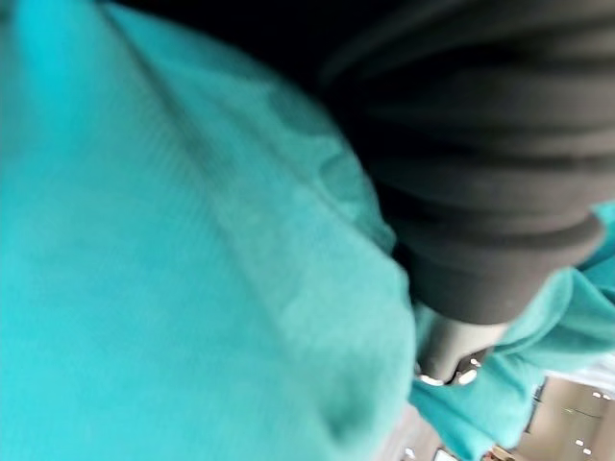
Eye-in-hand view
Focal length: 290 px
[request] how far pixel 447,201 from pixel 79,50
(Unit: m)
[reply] 0.086
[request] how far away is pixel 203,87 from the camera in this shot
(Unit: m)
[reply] 0.072
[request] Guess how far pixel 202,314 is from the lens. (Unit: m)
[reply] 0.062
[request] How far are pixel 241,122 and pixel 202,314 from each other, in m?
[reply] 0.044
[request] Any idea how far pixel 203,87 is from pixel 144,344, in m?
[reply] 0.060
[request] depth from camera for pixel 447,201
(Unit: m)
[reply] 0.064
